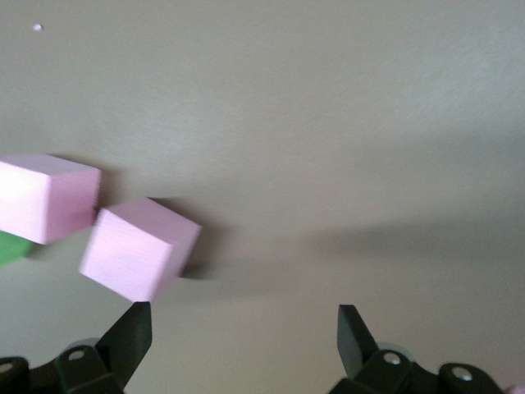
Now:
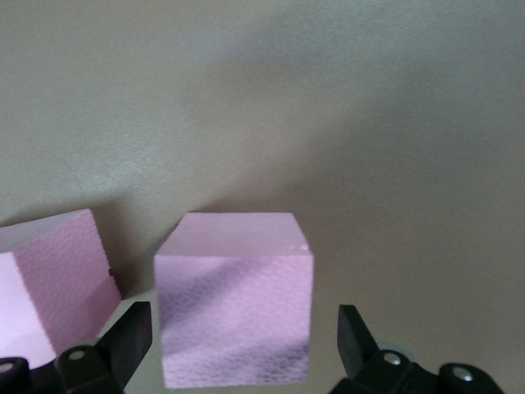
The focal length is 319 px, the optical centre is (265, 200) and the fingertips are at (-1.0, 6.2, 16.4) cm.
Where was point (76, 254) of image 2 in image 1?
[80, 190]
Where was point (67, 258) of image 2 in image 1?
[75, 191]
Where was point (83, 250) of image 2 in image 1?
[85, 190]
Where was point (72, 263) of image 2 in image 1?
[75, 194]
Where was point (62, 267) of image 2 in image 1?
[70, 194]
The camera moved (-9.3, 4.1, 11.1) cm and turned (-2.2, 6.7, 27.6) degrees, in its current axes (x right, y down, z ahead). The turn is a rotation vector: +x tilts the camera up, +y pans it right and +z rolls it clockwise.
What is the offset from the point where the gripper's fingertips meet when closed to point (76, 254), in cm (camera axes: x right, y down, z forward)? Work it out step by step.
In image 1: (80, 190)
Lens distortion: small
With the camera's turn undone = (80, 190) rotated by (2.2, -6.7, -27.6) degrees = (44, 280)
Parallax in x = 44 - 76 = -32 px
Pixels from centre = 44 - 265 = -221 px
Depth = (focal length * move right - pixels from centre * move ahead) / parallax = (319 * (-9.3) - (-221) * 11.1) / (-32) = (-2966.7 - (-2453.1)) / (-32) = -513.6 / (-32) = 16.1 cm
Right of the camera = (x - centre x) * depth / focal length = (76 - 265) * 16.1 / 319 = -9.5 cm
Down from the camera = (y - centre y) * depth / focal length = (254 - 200) * 16.1 / 319 = 2.7 cm
Offset = (right, down, depth) - fingertips = (-9.5, 2.7, 16.1) - (-1.0, 6.2, 16.4) = (-8.5, -3.5, -0.3) cm
Between the fingers? no
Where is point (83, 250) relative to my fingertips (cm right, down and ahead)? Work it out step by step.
In image 1: (85, 190)
Lens distortion: small
With the camera's turn undone = (85, 190) rotated by (2.2, -6.7, -27.6) degrees = (49, 277)
Parallax in x = 49 - 83 = -34 px
Pixels from centre = 49 - 265 = -216 px
Depth = (focal length * move right - pixels from centre * move ahead) / parallax = (319 * (-9.3) - (-216) * 11.1) / (-34) = (-2966.7 - (-2397.6)) / (-34) = -569.1 / (-34) = 16.7 cm
Right of the camera = (x - centre x) * depth / focal length = (83 - 265) * 16.7 / 319 = -9.5 cm
Down from the camera = (y - centre y) * depth / focal length = (250 - 200) * 16.7 / 319 = 2.6 cm
Offset = (right, down, depth) - fingertips = (-9.5, 2.6, 16.7) - (-1.0, 6.2, 16.4) = (-8.5, -3.6, 0.3) cm
Between the fingers? no
